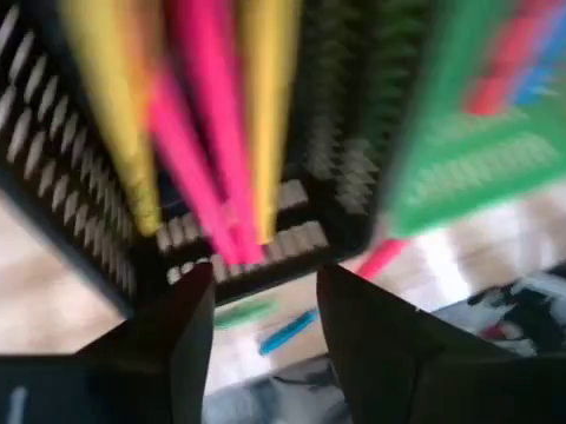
| required vertical TCP shift to the yellow marker @ (x=267, y=107), wrist frame | 4.5 cm up |
| axial distance tip to the yellow marker @ (x=267, y=107) | 4.0 cm |
